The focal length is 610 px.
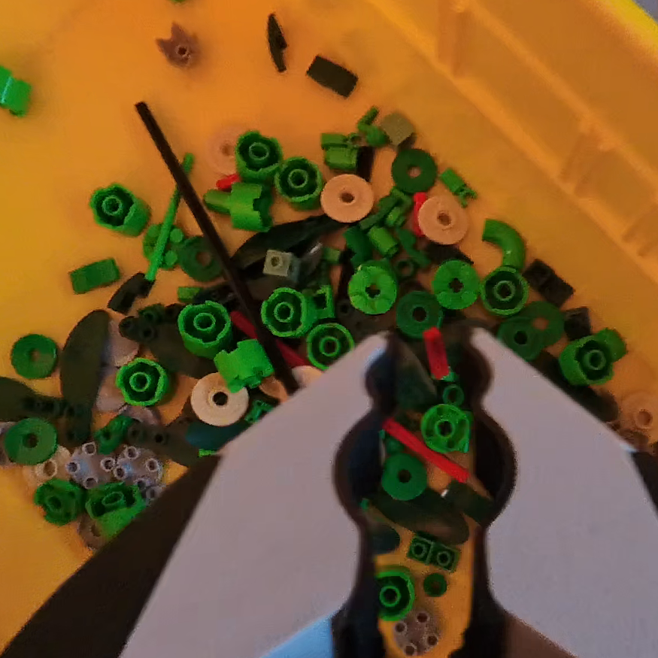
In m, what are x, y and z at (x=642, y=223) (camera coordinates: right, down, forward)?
(0.078, -0.026, 0.141)

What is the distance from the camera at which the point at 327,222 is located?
21.3 cm

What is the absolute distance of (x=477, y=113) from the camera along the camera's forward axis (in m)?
0.17

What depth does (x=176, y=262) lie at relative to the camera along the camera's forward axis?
225mm

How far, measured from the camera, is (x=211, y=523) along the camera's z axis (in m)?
0.09

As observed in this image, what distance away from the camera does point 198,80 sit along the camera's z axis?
238mm

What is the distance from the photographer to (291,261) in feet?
0.68

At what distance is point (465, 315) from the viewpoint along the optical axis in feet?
0.67

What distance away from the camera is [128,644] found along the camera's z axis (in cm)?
6.9

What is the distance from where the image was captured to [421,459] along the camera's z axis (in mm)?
198
